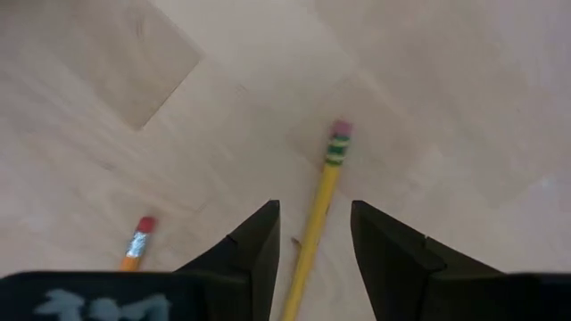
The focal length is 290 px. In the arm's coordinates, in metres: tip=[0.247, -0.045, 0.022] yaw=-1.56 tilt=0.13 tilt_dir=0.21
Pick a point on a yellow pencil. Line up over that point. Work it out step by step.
Yellow pencil: pixel (314, 234)
Spot straight below the gripper: (310, 184)
Error right in the picture ≈ 0.003 m
Error up in the picture ≈ -0.025 m
Picture right, in the arm's axes = (cos(yaw), sin(yaw)) = (cos(-1.56), sin(-1.56)) = (0.011, -1.000)
Picture up, in the arm's axes = (-sin(yaw), cos(yaw)) = (1.000, 0.011)
Move = error right × picture right + error up × picture up = 0.003 × (0.011, -1.000) + (-0.025) × (1.000, 0.011) = (-0.025, -0.003) m
Target = tip + move = (0.247, -0.045) + (-0.025, -0.003) = (0.222, -0.048) m
Distance to move = √((-0.025)² + (-0.003)²) = 0.025 m
Already lined up (within 0.02 m)? 0.025 ≥ 0.02, so no
